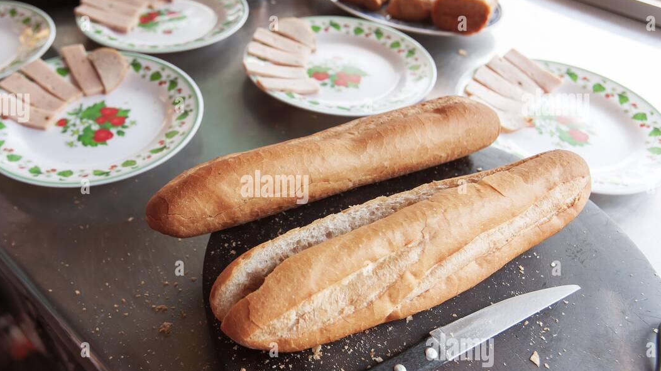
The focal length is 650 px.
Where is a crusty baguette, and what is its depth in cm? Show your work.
Position in the image: (396, 255)
Edge pixels: (223, 320), (589, 179)
Size in the image = sqrt((589 - 223)^2 + (320 - 179)^2) = 392 px
True size: about 24.5 cm
Depth = focal length * true size / size in the image = 650 * 24.5 / 392 = 40.6 cm
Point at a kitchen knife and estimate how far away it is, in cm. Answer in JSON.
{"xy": [409, 364], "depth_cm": 37.8}
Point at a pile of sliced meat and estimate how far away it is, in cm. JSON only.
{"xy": [53, 88], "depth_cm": 62.4}
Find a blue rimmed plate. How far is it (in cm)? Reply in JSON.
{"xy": [99, 130], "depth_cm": 59.0}
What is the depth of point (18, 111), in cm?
58.3
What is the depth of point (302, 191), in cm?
45.9
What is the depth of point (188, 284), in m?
0.47
